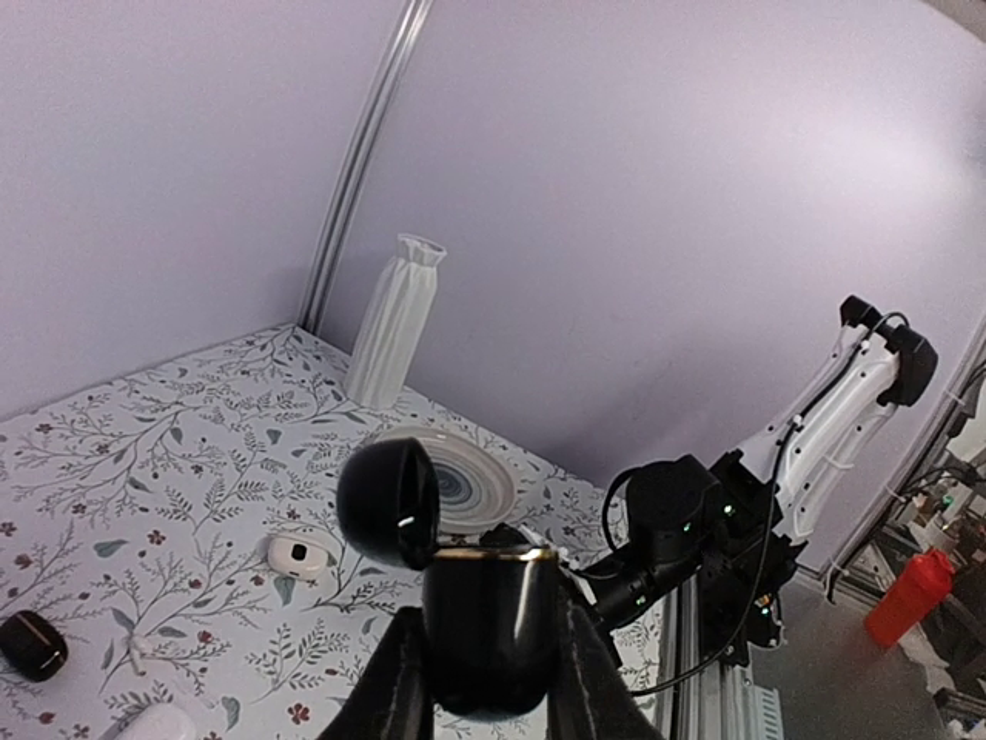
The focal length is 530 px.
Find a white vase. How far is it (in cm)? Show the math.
Pixel: (392, 327)
Endpoints: (364, 404), (423, 240)
Apparent span = √((423 - 364)² + (404 - 240)²) = 174 px
Real span ≈ 24.0 cm
Distance = focal length × real span / apparent span = 530 × 24.0 / 174 = 73.1 cm
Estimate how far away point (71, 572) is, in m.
0.306
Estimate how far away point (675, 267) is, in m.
0.703
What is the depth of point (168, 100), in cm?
43.8
